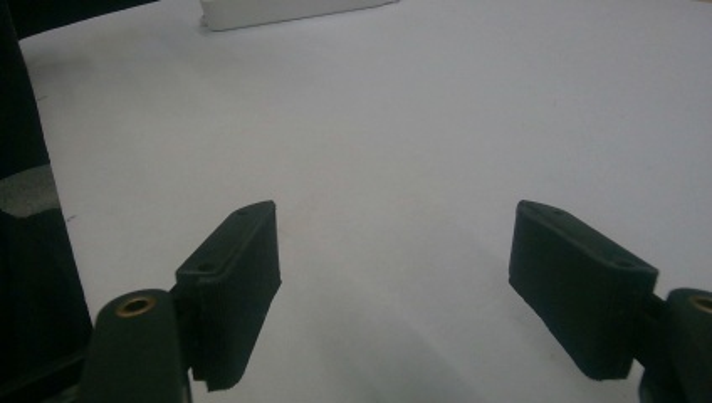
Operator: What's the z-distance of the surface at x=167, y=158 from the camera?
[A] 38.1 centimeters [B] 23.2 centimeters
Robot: [B] 23.2 centimeters
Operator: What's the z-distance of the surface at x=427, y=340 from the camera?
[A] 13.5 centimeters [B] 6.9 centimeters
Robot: [A] 13.5 centimeters
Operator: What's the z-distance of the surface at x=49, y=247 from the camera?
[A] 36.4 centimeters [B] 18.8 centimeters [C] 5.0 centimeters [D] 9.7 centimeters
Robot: [B] 18.8 centimeters
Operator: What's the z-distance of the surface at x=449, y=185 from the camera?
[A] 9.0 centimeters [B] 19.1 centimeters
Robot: [B] 19.1 centimeters
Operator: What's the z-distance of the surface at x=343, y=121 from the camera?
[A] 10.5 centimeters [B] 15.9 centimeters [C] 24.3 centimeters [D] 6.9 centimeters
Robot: [C] 24.3 centimeters
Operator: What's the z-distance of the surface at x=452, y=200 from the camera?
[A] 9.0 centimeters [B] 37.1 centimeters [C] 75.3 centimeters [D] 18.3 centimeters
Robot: [D] 18.3 centimeters
